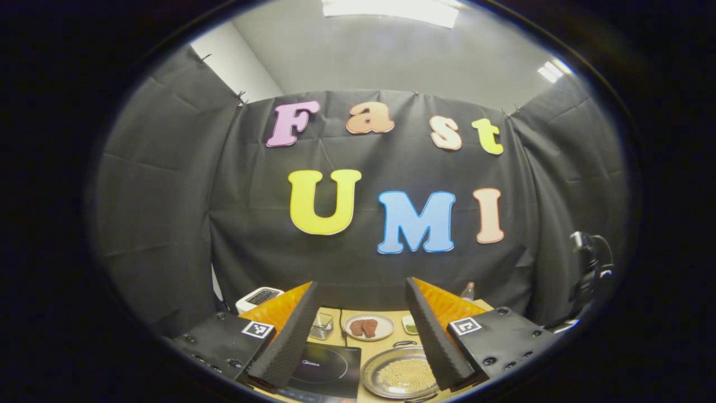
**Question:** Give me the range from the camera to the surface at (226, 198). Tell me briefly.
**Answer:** Depth: 0.820 meters.

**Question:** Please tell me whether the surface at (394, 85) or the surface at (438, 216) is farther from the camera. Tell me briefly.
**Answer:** The surface at (394, 85) is deeper.

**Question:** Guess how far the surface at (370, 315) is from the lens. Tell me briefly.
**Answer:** The camera is 0.684 meters from the surface at (370, 315).

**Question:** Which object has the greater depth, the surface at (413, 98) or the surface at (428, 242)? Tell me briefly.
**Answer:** The surface at (413, 98).

